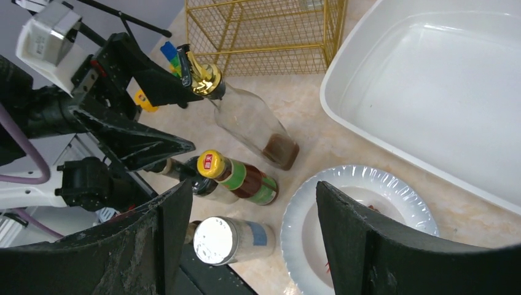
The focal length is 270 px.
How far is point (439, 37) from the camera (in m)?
0.443
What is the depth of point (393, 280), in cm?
6.5
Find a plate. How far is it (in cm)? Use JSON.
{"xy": [372, 185], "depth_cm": 38.3}
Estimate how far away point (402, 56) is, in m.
0.459
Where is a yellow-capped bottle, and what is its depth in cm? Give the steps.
Pixel: (254, 187)
Endpoints: (229, 190), (246, 163)
Span in the image = sqrt((246 - 229)**2 + (190 - 163)**2) = 32 px
Real span ~ 4.2 cm
Distance from the camera = focal length * real span / span in the image = 270 * 4.2 / 32 = 35.4 cm
